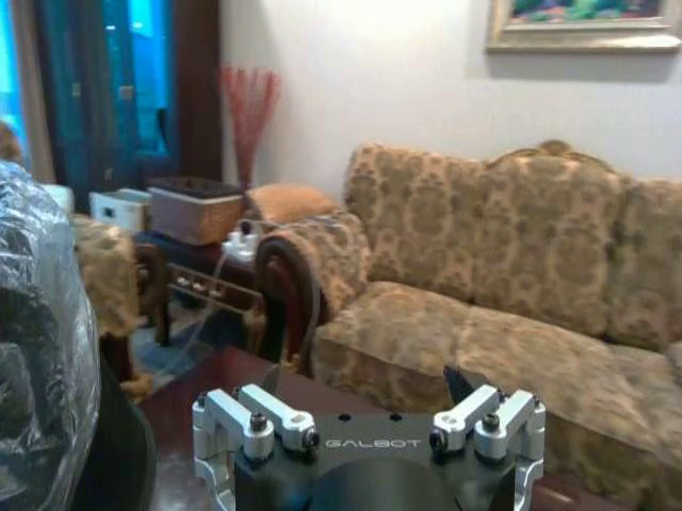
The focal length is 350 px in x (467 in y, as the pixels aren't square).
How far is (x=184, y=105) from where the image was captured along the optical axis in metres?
2.278

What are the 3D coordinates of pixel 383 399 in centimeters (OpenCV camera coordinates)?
(13.8, 38.4, 124.9)

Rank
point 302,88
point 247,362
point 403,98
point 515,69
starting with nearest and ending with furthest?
1. point 247,362
2. point 515,69
3. point 403,98
4. point 302,88

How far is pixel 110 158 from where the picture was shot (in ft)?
8.595

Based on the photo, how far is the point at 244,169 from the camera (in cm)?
233.9

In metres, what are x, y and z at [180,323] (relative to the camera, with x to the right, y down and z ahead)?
(-0.988, 0.292, 2.066)

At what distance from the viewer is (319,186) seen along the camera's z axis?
2.328 metres

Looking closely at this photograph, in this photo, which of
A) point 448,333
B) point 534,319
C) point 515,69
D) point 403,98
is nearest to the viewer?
point 448,333

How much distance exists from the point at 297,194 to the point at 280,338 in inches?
28.75

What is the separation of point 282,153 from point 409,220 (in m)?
1.062

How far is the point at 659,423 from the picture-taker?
1.015 meters

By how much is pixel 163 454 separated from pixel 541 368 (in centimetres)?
115.7

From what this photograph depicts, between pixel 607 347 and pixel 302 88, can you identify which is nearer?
pixel 607 347

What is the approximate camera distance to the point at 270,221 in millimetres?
1808

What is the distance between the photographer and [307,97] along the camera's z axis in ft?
7.422

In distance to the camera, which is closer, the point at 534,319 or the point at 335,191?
the point at 534,319

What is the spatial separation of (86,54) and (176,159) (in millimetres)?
1055

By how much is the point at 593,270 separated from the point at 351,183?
3.838ft

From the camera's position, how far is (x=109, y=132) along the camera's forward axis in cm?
259.1

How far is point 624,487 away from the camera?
972 millimetres

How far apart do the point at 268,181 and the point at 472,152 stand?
1378 millimetres

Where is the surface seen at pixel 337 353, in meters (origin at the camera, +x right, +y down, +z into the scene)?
(-0.030, 0.273, 1.317)

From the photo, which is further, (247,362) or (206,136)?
(206,136)
